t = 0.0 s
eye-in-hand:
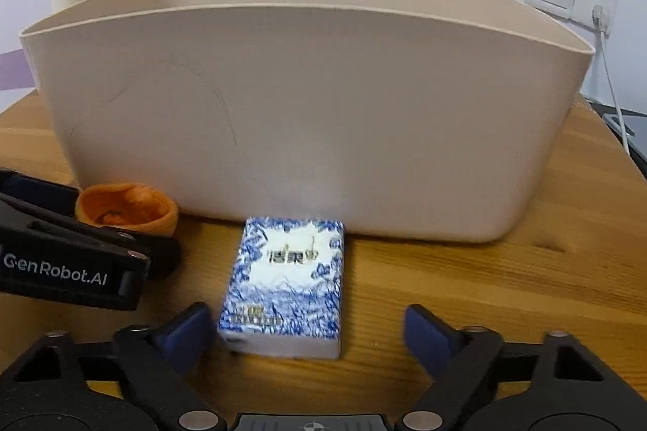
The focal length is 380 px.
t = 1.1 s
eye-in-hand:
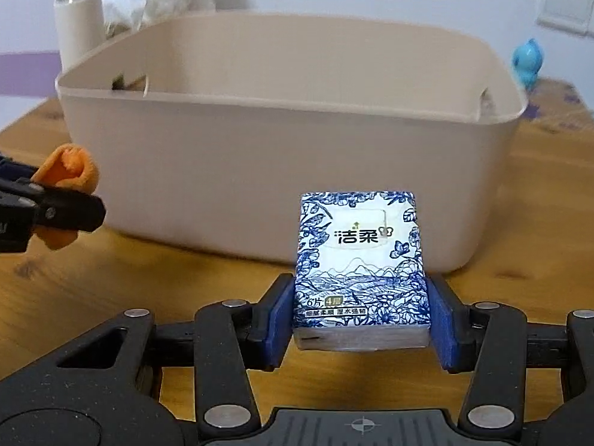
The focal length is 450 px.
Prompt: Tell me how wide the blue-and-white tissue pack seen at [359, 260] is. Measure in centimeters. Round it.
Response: 4

